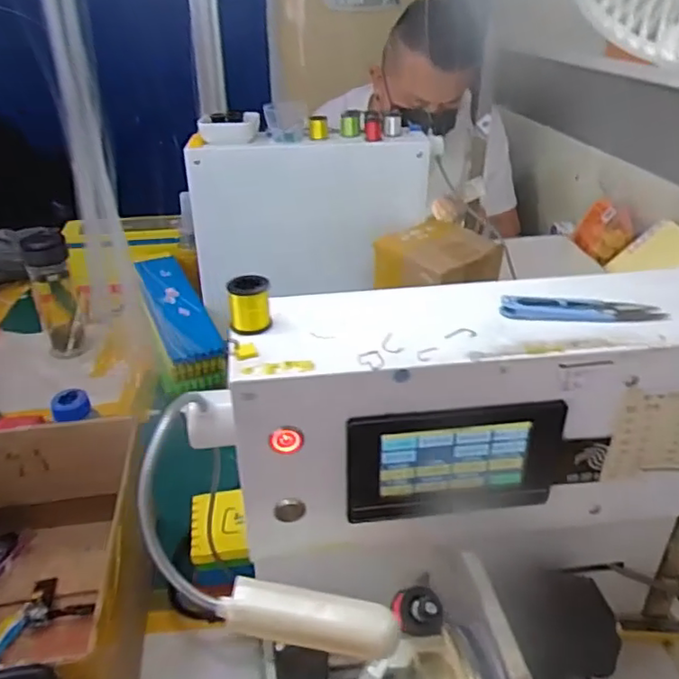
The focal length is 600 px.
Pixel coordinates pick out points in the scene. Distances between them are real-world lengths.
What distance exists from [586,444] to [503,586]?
0.566ft

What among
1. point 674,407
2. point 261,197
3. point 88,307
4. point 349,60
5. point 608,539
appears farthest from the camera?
point 349,60

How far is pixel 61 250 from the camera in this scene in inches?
41.99

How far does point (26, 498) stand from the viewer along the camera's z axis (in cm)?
67.1

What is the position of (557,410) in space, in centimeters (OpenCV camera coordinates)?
(13.3, 4.2, 37.3)

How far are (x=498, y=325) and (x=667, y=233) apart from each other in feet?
2.417

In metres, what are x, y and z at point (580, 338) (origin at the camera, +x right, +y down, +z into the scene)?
(0.146, -0.002, 0.369)

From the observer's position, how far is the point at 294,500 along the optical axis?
38.8 centimetres

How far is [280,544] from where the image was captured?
0.409 m

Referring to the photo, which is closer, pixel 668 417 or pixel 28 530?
pixel 668 417

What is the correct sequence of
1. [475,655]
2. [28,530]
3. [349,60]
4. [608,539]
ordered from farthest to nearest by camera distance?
[349,60], [28,530], [608,539], [475,655]

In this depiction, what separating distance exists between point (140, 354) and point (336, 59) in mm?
1265

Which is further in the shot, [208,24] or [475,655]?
[208,24]

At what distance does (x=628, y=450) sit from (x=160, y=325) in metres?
0.713

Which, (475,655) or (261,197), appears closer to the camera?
(475,655)

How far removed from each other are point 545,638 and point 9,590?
0.521m

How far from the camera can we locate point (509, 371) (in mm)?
353

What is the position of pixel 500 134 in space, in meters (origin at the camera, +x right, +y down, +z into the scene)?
(0.360, -0.462, 1.329)

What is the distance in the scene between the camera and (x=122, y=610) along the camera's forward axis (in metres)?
0.493

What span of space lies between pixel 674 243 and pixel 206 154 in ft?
2.426

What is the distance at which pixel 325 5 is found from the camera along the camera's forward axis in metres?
1.774

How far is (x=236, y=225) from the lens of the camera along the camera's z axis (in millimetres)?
898

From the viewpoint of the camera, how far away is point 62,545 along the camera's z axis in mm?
690
